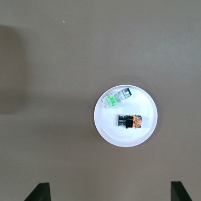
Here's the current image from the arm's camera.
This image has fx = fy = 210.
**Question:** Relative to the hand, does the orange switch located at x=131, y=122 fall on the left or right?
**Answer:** From what I can see, right.

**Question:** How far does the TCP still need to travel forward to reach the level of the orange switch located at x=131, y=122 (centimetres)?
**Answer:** 42.4 cm from the fingertips.

